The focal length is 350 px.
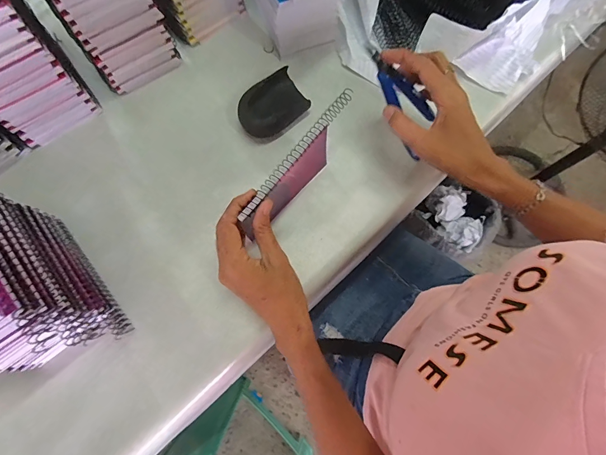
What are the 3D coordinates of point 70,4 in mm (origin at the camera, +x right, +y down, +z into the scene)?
(-221, -212, 333)

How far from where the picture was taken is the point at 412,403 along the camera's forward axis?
254 mm

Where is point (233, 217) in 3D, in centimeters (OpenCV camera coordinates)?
(-6.4, -0.9, 31.6)

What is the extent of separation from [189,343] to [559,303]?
1.073 feet

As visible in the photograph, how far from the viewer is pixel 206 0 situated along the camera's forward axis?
1.399ft

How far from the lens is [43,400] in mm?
345

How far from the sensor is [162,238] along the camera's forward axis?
1.273 ft

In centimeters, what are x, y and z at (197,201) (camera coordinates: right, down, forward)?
(-12.1, -3.0, 40.1)

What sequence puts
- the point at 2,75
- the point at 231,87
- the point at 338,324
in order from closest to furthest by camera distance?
1. the point at 2,75
2. the point at 231,87
3. the point at 338,324

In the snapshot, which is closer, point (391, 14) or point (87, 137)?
point (87, 137)

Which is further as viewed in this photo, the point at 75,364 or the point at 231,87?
the point at 231,87

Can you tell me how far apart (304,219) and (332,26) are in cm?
25.7

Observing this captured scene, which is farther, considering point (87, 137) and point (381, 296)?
point (381, 296)

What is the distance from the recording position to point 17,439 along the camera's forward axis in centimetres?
33.3

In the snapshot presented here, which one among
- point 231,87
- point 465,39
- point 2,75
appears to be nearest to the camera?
point 2,75

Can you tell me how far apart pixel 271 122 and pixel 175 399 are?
0.322 metres

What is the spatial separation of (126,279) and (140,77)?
0.252 m

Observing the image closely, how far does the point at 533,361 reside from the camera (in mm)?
212

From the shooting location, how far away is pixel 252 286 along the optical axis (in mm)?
316

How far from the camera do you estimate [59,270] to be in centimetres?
32.2

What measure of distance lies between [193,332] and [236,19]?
1.341 feet

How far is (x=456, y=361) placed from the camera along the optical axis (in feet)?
0.827

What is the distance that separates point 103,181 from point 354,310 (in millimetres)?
388
